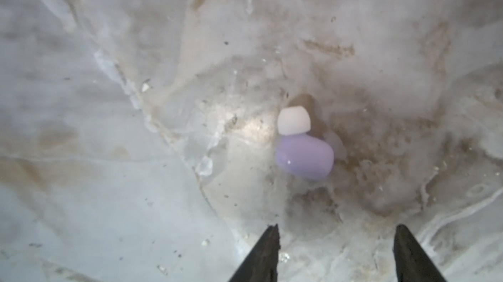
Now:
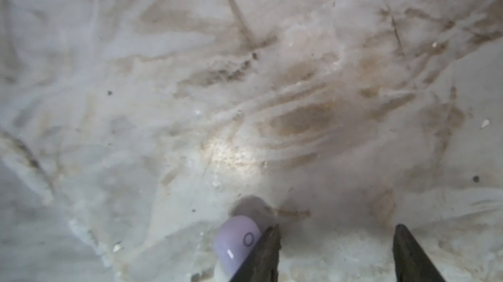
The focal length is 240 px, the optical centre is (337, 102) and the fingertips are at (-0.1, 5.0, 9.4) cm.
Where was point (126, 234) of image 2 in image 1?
[155, 71]
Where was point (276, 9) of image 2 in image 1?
out of view
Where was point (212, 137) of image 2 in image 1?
out of view
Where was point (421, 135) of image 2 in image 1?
out of view
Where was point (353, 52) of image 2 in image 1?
out of view
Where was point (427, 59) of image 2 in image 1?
out of view
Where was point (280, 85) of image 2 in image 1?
out of view
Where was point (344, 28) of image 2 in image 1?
out of view
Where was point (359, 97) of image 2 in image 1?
out of view
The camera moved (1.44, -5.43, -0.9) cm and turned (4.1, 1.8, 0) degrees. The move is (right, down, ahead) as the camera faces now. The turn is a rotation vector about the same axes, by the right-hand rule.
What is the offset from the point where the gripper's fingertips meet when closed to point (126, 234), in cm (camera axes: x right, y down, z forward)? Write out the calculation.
In image 1: (155, 71)
Lens distortion: small
With the camera's turn undone = (155, 71) rotated by (-4.1, -1.8, 0) degrees = (144, 88)
Parallax in y = 88 - 234 = -146 px
Pixels from centre = 88 - 102 = -14 px
Depth = (focal length * move down - pixels from centre * move ahead) / parallax = (240 * (-5.43) - (-14) * (-0.9)) / (-146) = (-1303.2 - 12.6) / (-146) = -1315.8 / (-146) = 9.0 cm
Right of the camera ≈ -7.9 cm
Down from the camera ≈ 4.7 cm
From the fingertips = (right, down, depth) - fingertips = (-7.9, 4.7, 9.0) - (-0.1, 5.0, 9.4) = (-7.8, -0.3, -0.4) cm
Between the fingers? no
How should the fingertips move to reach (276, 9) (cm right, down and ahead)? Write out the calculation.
In image 1: out of view, so can't triangulate
Depth by eye ≈ 8.3 cm
Right of the camera ≈ -2.1 cm
Down from the camera ≈ -3.0 cm
From the fingertips = (right, down, depth) - fingertips = (-2.1, -3.0, 8.3) - (-0.1, 5.0, 9.4) = (-2.0, -8.0, -1.1) cm
Between the fingers? no
